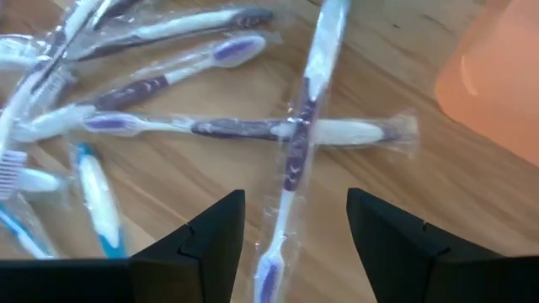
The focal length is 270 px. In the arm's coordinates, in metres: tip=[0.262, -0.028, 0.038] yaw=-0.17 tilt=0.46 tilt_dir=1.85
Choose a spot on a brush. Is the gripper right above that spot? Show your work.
Brush: at (324, 47)
Where the gripper would land: (311, 188)
Offset right in the image ~ 0.009 m
Offset up in the image ~ 0.075 m
Image right, in the arm's axes = (cos(yaw), sin(yaw)) = (cos(-0.17), sin(-0.17)) = (0.986, -0.169)
Image up, in the arm's axes = (-sin(yaw), cos(yaw)) = (0.169, 0.986)
Move = offset right * image right + offset up * image up = 0.009 * (0.986, -0.169) + 0.075 * (0.169, 0.986) = (0.022, 0.072) m
New position = tip + move = (0.262, -0.028) + (0.022, 0.072) = (0.284, 0.044) m
Length of the move = sqrt(0.022**2 + 0.072**2) = 0.075 m
Lined up (within 0.02 m)? 0.075 >= 0.02, so no
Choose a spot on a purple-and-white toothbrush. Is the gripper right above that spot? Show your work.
Purple-and-white toothbrush: at (244, 18)
Where the gripper would land: (311, 188)
Offset right in the image ~ -0.039 m
Offset up in the image ~ 0.102 m
Image right, in the arm's axes = (cos(yaw), sin(yaw)) = (cos(-0.17), sin(-0.17)) = (0.986, -0.169)
Image up, in the arm's axes = (-sin(yaw), cos(yaw)) = (0.169, 0.986)
Move = offset right * image right + offset up * image up = -0.039 * (0.986, -0.169) + 0.102 * (0.169, 0.986) = (-0.021, 0.107) m
New position = tip + move = (0.262, -0.028) + (-0.021, 0.107) = (0.241, 0.079) m
Length of the move = sqrt((-0.021)**2 + 0.107**2) = 0.109 m
Lined up (within 0.02 m)? 0.109 >= 0.02, so no
